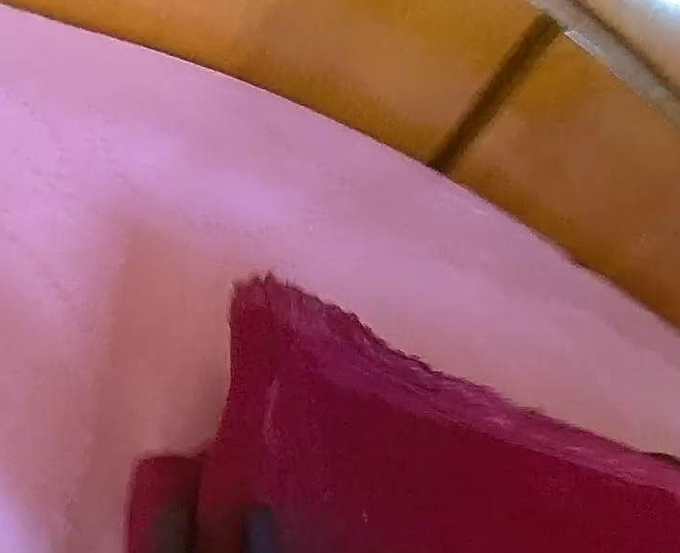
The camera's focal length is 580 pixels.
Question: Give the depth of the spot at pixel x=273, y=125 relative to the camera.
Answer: Roughly 321 millimetres from the viewpoint.

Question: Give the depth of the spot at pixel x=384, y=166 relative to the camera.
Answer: Roughly 354 millimetres from the viewpoint.

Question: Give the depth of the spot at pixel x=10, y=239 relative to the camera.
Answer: Roughly 164 millimetres from the viewpoint.

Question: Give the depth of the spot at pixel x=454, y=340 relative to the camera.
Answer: Roughly 254 millimetres from the viewpoint.

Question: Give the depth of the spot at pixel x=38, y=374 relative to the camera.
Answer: Roughly 137 millimetres from the viewpoint.

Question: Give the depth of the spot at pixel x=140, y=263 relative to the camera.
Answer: Roughly 186 millimetres from the viewpoint.

